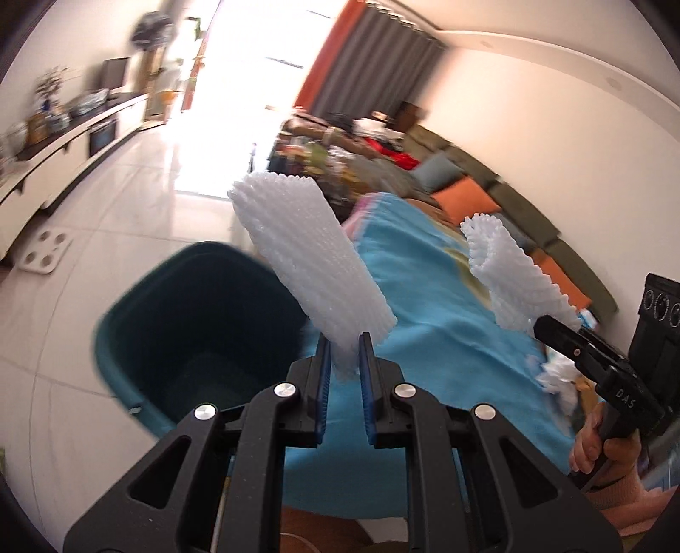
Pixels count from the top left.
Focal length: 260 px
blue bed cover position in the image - [446, 306]
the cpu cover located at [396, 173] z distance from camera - not in frame
